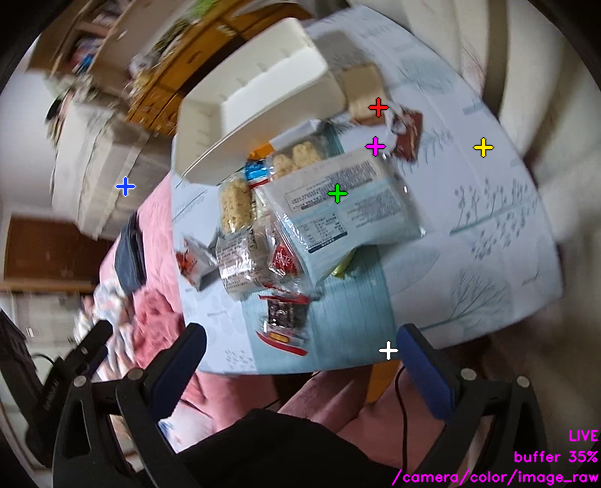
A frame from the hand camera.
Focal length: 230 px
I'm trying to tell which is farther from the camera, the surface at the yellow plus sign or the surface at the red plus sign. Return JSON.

{"estimate": "surface at the red plus sign"}

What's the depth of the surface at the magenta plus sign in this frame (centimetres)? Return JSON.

{"estimate_cm": 25.2}

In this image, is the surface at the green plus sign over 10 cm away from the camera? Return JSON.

{"estimate": true}

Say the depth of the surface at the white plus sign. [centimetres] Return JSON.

{"estimate_cm": 24.3}

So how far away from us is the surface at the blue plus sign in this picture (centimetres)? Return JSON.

{"estimate_cm": 131.3}

